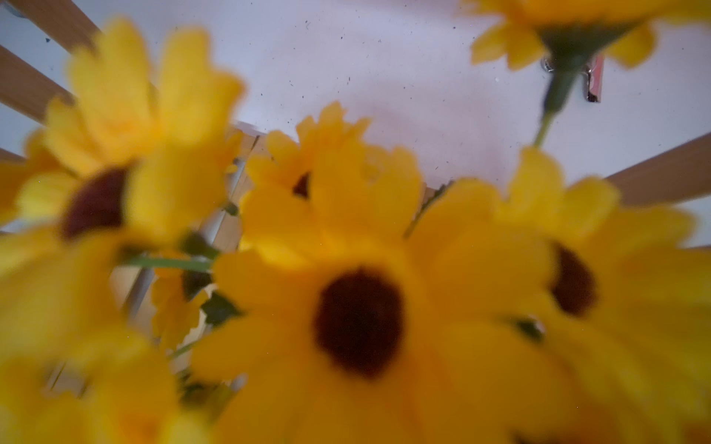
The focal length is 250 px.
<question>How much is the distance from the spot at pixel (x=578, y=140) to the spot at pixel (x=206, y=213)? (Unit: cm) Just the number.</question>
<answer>29.4</answer>
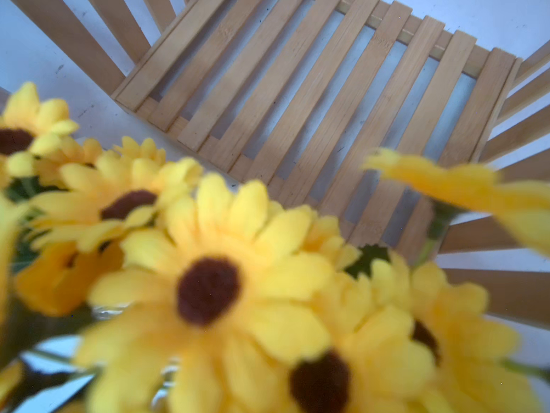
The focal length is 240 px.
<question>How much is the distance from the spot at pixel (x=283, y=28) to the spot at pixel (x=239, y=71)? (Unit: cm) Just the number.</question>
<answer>6.1</answer>
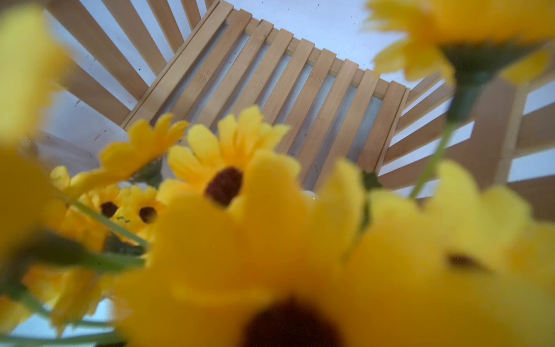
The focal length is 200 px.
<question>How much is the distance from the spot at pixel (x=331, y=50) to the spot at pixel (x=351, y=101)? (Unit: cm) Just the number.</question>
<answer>8.8</answer>
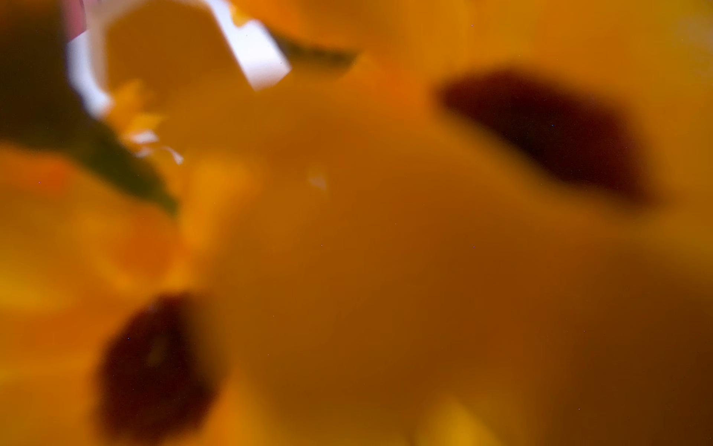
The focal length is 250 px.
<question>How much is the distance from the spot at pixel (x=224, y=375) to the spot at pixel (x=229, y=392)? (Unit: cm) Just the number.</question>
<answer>0.5</answer>
